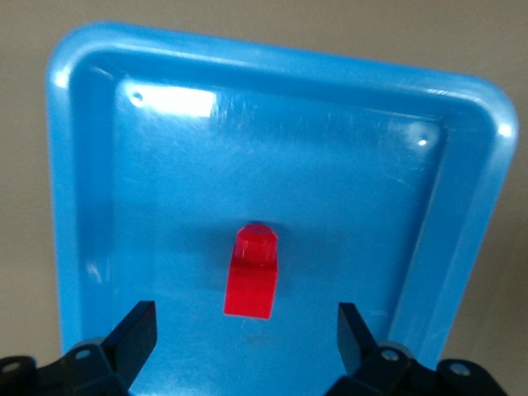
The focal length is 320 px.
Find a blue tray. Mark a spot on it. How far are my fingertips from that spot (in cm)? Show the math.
Where the fingertips would meet: at (246, 322), depth: about 16.4 cm
Blue tray: at (187, 138), depth: about 20.5 cm
Forward = object depth - fingertip depth = 20.5 - 16.4 = 4.1 cm
Right of the fingertips: about -4.0 cm
Down from the fingertips: about -10.3 cm
Total distance = sqrt(forward^2 + right^2 + down^2) = sqrt(4.1^2 + (-4.0)^2 + (-10.3)^2) = 11.8 cm
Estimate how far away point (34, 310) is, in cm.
24.6
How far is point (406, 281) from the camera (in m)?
0.236
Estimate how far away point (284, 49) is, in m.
0.162
